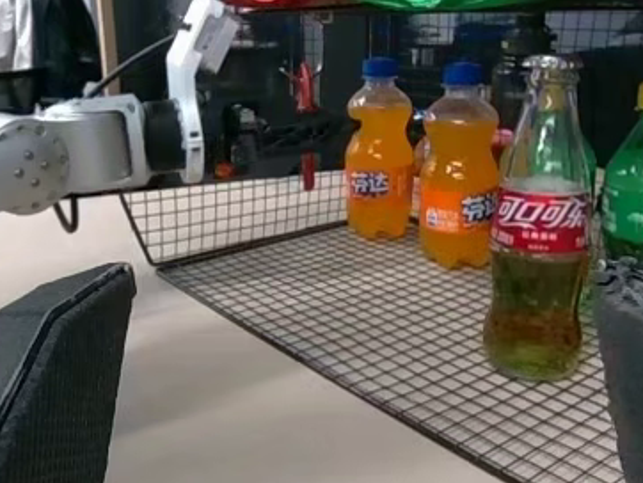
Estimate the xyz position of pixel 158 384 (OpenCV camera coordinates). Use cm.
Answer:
(-9.1, 8.1, 39.6)

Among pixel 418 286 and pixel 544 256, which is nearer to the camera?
pixel 544 256

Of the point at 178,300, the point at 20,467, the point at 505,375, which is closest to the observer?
the point at 20,467

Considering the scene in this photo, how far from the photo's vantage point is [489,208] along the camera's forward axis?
1.736 feet

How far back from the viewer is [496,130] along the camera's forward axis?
53.3cm

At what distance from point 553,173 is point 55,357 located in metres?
0.336

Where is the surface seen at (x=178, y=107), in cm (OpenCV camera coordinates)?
(-9.3, -8.8, 45.3)

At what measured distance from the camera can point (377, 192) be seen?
0.621 meters

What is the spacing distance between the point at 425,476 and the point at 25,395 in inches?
11.13

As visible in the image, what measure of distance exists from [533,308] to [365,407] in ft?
0.347

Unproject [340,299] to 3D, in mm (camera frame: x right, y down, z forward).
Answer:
(14, 41, 510)

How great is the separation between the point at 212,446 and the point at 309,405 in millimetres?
60

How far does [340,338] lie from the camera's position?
17.80 inches

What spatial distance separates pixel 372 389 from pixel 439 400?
1.45 inches

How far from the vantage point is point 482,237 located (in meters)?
0.540

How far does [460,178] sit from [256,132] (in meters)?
0.157

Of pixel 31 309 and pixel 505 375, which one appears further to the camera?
pixel 505 375

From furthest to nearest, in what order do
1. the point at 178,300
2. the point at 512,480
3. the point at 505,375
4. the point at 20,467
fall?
the point at 178,300
the point at 505,375
the point at 512,480
the point at 20,467

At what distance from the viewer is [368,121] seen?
0.611m

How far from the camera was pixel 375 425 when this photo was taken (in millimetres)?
363

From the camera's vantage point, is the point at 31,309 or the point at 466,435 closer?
the point at 31,309

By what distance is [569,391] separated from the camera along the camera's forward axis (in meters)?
0.395

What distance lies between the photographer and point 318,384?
1.309ft
